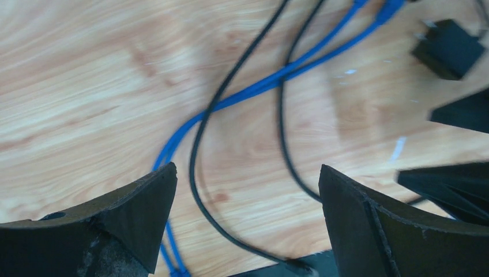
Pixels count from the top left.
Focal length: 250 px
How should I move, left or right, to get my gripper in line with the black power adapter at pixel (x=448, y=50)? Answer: Right.
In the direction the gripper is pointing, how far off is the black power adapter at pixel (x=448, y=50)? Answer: 126 millimetres.
